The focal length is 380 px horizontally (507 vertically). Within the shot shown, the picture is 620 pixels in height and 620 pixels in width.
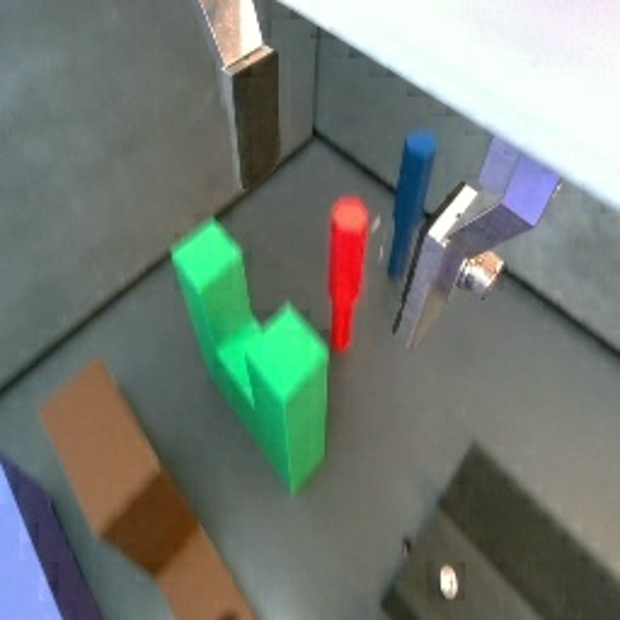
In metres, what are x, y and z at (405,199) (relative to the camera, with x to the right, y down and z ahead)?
(0.078, -0.064, 0.285)

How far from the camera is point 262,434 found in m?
0.238

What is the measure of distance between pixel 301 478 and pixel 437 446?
0.097 metres

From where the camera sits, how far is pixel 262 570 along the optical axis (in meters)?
0.230

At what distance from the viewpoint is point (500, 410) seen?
0.278 m

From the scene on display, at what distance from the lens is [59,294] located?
303mm

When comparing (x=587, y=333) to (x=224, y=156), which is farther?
(x=224, y=156)

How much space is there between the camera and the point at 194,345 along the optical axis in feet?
1.011

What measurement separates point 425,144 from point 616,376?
0.201 m

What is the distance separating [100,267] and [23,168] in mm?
75

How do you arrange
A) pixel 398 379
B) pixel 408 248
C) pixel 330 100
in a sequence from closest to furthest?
1. pixel 398 379
2. pixel 408 248
3. pixel 330 100

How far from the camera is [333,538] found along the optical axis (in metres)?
0.238

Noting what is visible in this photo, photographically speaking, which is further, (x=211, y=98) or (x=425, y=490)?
(x=211, y=98)

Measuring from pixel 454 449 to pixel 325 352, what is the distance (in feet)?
0.446

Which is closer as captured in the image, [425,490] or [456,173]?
[425,490]

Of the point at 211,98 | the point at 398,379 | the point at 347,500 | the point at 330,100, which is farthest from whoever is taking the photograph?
the point at 330,100

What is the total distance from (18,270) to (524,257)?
410 mm

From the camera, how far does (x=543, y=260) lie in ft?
1.039

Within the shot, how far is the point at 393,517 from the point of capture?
24.4 centimetres

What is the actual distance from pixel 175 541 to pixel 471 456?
173 millimetres

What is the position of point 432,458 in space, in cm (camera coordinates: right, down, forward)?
(9.0, 7.6, 26.1)

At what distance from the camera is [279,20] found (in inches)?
14.84

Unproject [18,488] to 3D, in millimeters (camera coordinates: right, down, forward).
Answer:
(-160, 74, 211)
